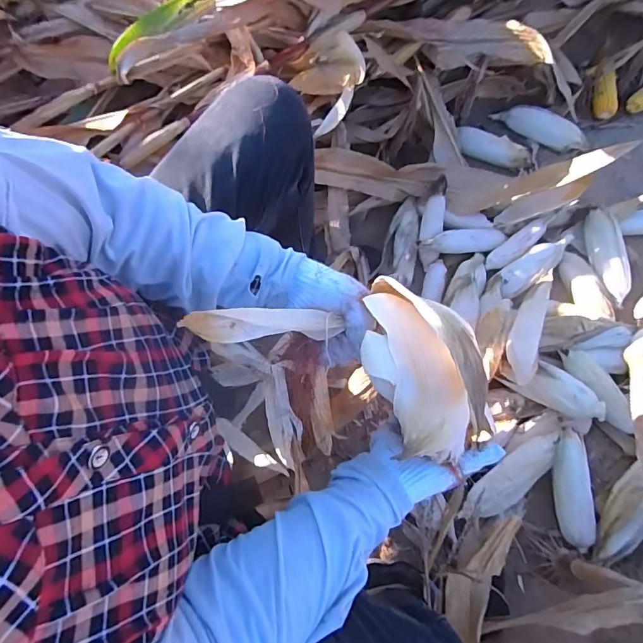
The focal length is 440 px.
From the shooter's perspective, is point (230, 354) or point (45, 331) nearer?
point (45, 331)

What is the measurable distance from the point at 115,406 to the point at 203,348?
0.577ft

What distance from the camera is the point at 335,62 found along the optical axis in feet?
2.397

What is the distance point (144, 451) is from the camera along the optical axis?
274mm

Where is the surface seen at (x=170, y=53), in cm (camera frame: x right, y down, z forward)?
(-25.9, -46.0, 75.8)

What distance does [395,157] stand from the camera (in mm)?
1045

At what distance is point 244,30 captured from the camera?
0.751 meters

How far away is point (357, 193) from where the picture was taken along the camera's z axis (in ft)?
3.167

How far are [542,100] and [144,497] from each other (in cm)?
121.1

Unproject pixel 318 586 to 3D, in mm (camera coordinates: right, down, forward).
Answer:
(-3, 217, 362)

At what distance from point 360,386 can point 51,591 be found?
0.594m

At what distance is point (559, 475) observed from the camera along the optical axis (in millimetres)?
782

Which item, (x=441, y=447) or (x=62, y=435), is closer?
(x=62, y=435)

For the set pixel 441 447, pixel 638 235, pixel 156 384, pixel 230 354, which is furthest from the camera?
pixel 638 235

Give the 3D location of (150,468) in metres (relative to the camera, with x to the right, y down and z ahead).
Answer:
(-0.108, 0.093, 0.279)

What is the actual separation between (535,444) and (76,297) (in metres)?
0.770

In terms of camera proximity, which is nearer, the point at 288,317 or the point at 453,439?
the point at 288,317

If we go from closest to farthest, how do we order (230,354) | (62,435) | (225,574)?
(62,435) → (225,574) → (230,354)

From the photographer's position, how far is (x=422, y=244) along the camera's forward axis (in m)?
0.938

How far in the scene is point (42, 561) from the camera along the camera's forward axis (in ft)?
0.672

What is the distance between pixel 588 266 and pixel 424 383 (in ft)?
2.402

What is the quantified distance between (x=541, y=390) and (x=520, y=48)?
66.1 cm

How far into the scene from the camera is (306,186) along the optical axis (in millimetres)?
610
